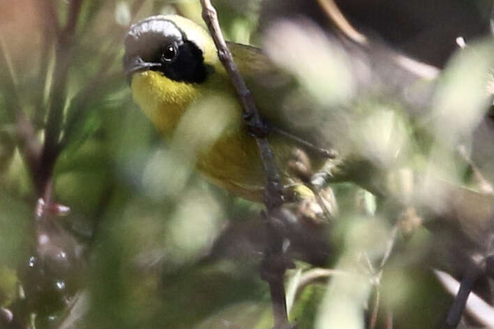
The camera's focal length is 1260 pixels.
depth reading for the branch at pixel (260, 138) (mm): 301
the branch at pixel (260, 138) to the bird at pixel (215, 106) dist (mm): 16
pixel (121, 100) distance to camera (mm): 282
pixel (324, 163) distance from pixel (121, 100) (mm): 52
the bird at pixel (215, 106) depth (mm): 309
